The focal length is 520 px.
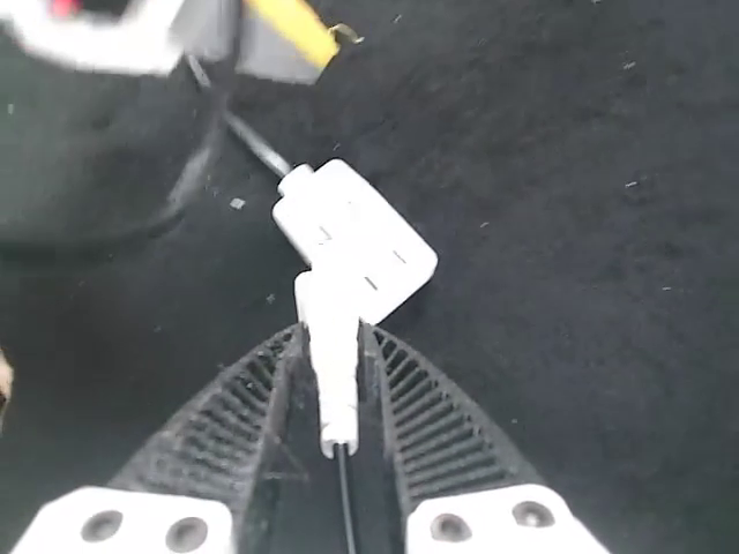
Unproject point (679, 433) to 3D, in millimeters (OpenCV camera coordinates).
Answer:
(102, 53, 169)

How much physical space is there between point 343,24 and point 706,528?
0.206 meters

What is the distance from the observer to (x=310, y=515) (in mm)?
167

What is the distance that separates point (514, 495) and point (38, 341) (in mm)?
164

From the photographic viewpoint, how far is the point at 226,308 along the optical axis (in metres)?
0.177

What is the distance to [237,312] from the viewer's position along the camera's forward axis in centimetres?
17.7

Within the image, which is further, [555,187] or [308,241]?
[555,187]

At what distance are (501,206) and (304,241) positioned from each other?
0.234 ft

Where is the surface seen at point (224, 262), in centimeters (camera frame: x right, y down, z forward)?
(-4.7, -0.2, 18.0)

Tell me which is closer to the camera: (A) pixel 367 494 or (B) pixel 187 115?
(A) pixel 367 494

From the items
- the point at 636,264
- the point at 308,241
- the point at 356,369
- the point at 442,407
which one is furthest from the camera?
the point at 636,264

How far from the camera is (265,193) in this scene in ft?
0.600

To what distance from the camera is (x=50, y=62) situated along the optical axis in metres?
0.189

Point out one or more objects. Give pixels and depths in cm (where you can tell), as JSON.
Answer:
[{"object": "black cord", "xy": [248, 139]}, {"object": "white rectangular outlet socket block", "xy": [360, 245], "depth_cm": 15.4}, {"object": "small white two-prong plug", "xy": [329, 382], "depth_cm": 12.1}]

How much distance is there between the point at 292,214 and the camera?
0.157 meters

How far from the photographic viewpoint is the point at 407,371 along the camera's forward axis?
0.111m

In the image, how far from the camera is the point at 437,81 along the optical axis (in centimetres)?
18.6

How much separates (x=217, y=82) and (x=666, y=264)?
0.167 m
